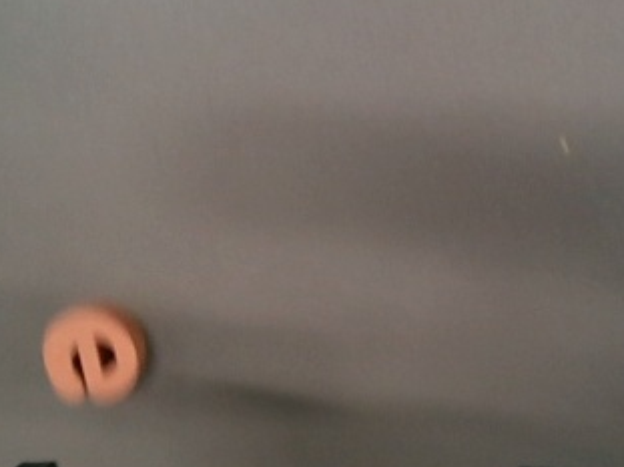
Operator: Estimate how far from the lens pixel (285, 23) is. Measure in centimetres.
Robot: 18.7cm.
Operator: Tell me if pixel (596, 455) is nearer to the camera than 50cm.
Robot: Yes.
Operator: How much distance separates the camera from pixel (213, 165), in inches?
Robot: 7.8in.
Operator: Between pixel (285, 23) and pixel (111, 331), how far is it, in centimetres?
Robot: 9.2cm.
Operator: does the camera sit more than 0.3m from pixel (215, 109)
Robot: No.
